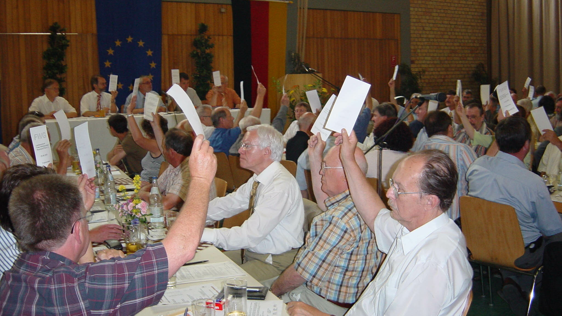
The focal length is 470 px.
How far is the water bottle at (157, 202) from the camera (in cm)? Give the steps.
Endpoints: (155, 177), (156, 228)
Actual span ≈ 32.3 cm
Apparent span = sqrt((156 - 155)^2 + (228 - 177)^2) = 51 px
Depth = focal length * actual span / apparent span = 470 * 32.3 / 51 = 297.7 cm
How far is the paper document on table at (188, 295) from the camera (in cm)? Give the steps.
Endpoints: (160, 299), (219, 290)
Actual span ≈ 24.4 cm
Apparent span = sqrt((219 - 160)^2 + (299 - 290)^2) = 60 px
Depth = focal length * actual span / apparent span = 470 * 24.4 / 60 = 191.1 cm
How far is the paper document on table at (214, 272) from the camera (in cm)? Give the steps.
Endpoints: (174, 275), (240, 268)
Actual span ≈ 31.0 cm
Apparent span = sqrt((240 - 174)^2 + (275 - 268)^2) = 66 px
Depth = focal length * actual span / apparent span = 470 * 31.0 / 66 = 220.8 cm
